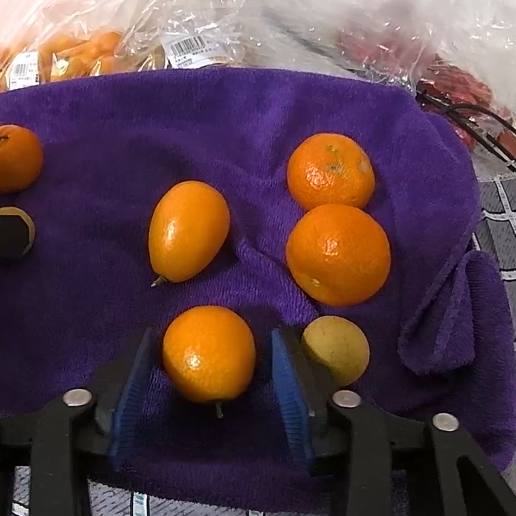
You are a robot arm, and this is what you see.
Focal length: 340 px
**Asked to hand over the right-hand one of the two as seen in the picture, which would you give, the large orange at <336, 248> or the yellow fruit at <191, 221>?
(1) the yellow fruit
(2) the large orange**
2

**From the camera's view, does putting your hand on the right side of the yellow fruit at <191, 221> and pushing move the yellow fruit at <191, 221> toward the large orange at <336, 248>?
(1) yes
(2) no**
2

